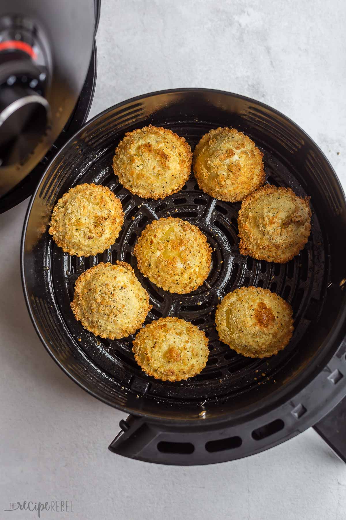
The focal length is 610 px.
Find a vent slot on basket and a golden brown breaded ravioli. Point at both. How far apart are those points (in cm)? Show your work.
Vent slot on basket: at (223, 444), depth ≈ 38.2 cm
Golden brown breaded ravioli: at (110, 300), depth ≈ 41.4 cm
Gap in the image plane ≈ 11.5 cm
Depth gap = 41.4 − 38.2 = 3.2 cm
Distance = √(gap in the image plane² + depth gap²) = √(11.5² + 3.2²) = 11.9 cm
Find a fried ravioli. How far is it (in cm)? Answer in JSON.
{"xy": [174, 255], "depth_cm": 42.3}
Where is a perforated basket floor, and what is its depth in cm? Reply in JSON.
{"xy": [207, 296], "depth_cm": 44.4}
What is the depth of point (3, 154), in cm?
28.0
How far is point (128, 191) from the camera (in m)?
0.450
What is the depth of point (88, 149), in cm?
43.6
